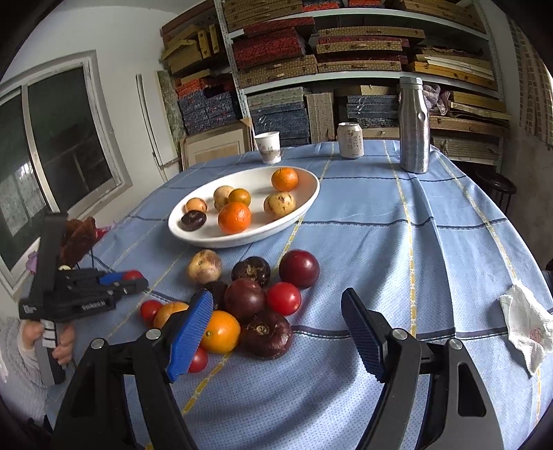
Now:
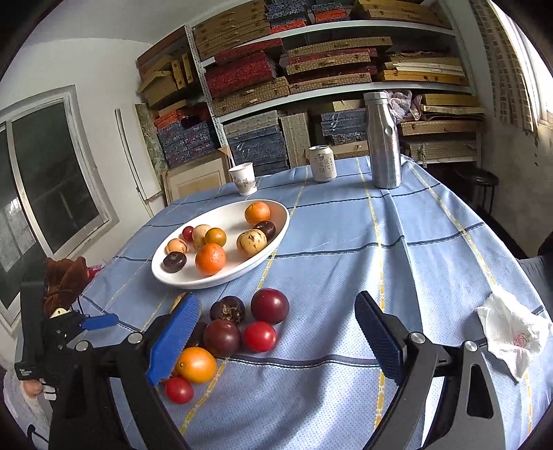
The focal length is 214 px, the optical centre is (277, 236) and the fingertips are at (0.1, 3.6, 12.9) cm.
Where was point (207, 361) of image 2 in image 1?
[228, 329]
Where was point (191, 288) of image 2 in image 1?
[211, 246]
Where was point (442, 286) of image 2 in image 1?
[468, 271]
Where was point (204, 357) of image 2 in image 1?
[225, 323]
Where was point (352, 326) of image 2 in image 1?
[385, 297]
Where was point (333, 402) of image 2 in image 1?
[364, 377]
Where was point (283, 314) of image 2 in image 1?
[313, 278]
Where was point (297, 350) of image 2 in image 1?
[326, 318]
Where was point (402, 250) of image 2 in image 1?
[431, 231]
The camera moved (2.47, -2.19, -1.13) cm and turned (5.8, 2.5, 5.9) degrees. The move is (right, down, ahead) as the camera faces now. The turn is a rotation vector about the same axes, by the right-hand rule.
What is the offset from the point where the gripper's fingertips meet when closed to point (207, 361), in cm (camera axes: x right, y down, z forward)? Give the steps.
In image 1: (228, 329)
Lens distortion: too large to triangulate
Estimated depth ≈ 15.6 cm
Right of the camera ≈ -6.2 cm
Down from the camera ≈ 11.0 cm
Offset = (right, down, depth) - fingertips = (-6.2, 11.0, 15.6) - (0.1, 3.6, 12.9) = (-6.3, 7.4, 2.7) cm
Is that point where the fingertips would close? no
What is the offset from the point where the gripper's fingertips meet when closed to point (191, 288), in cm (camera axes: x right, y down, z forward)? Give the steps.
In image 1: (211, 246)
Lens distortion: too large to triangulate
Estimated depth ≈ 26.1 cm
Right of the camera ≈ -11.5 cm
Down from the camera ≈ 6.9 cm
Offset = (right, down, depth) - fingertips = (-11.5, 6.9, 26.1) - (0.1, 3.6, 12.9) = (-11.6, 3.3, 13.2) cm
Is that point where the fingertips would close? no
